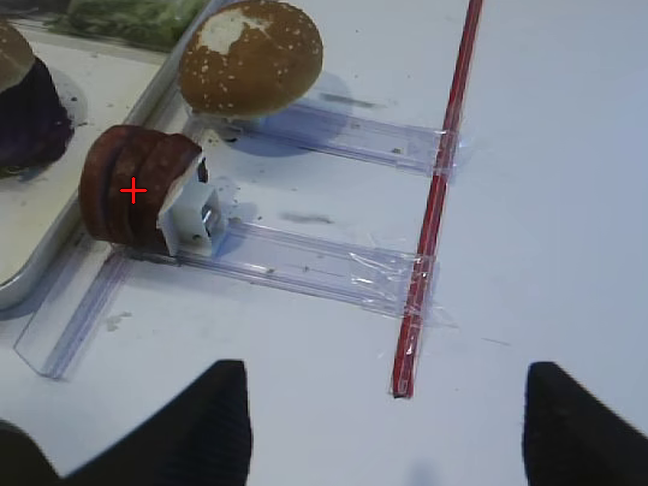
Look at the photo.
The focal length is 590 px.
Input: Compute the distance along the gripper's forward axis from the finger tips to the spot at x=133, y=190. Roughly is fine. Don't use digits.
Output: Eighteen centimetres.
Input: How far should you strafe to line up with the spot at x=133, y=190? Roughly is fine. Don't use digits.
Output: Twelve centimetres to the left.
